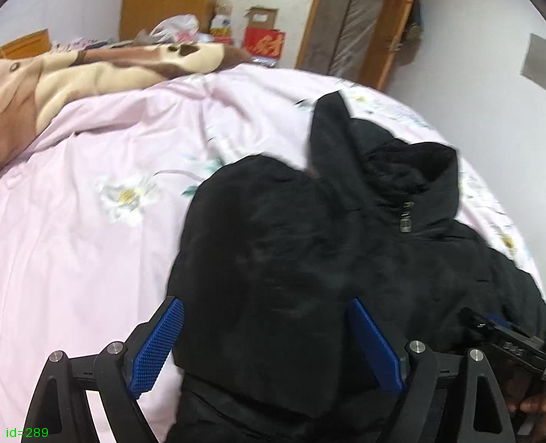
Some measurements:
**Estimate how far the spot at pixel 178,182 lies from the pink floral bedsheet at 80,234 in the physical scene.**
145 millimeters

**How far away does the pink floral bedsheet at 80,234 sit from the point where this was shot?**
214 millimeters

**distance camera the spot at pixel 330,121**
336 millimeters

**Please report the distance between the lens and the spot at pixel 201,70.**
664 millimeters

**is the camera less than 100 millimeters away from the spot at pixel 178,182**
no

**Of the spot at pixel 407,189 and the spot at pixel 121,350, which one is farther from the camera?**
the spot at pixel 407,189

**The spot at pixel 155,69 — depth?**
535 millimeters

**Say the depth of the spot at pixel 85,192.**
243 millimeters

